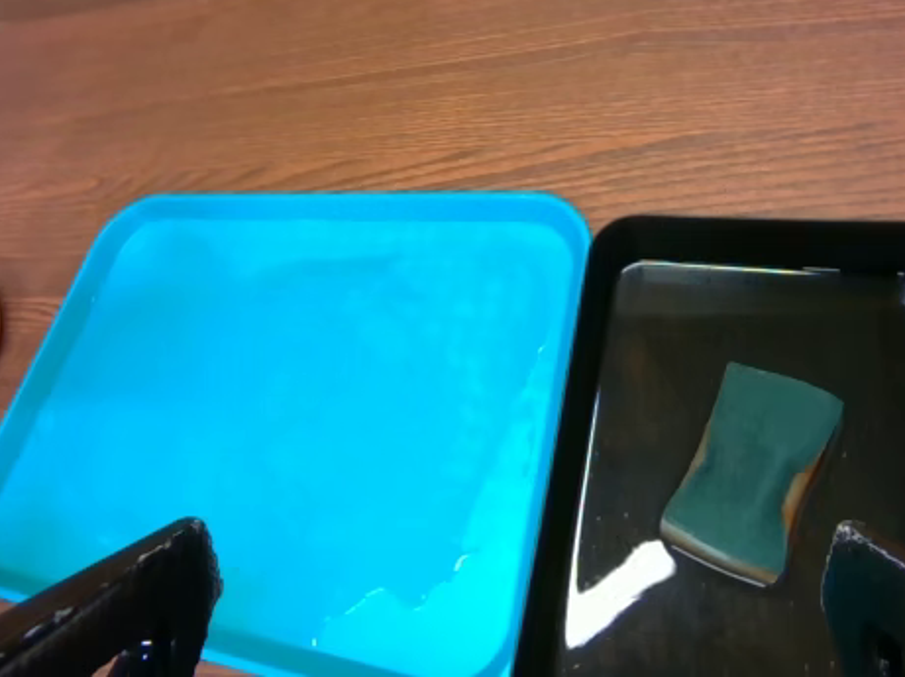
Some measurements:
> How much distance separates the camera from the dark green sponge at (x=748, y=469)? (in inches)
About 11.5 inches.
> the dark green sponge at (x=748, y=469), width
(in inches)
About 1.9 inches.
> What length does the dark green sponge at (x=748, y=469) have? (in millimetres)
About 96 millimetres.
